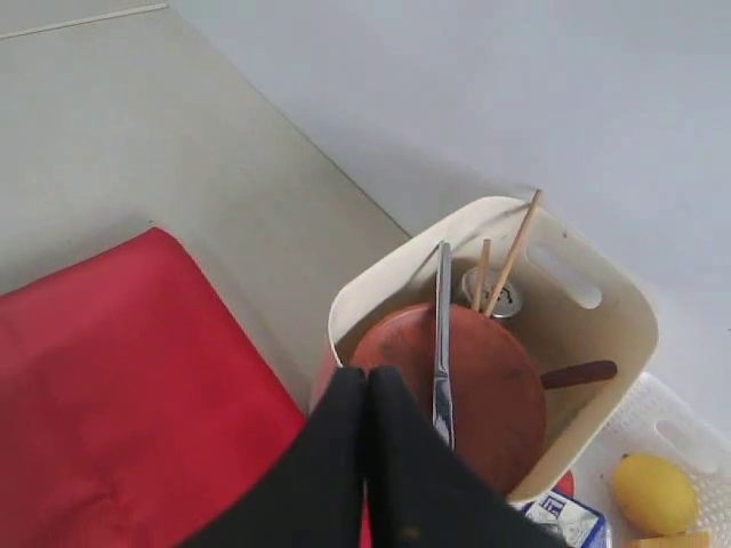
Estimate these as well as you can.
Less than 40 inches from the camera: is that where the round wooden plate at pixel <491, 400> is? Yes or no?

Yes.

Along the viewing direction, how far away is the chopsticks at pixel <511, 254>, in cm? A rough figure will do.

48 centimeters.

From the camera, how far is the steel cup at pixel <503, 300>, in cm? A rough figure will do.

49 centimeters.

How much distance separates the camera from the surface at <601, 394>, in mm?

417 millimeters.

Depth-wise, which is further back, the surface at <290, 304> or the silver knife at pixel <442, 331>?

The surface at <290, 304>.

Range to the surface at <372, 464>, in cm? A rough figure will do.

10 centimeters.

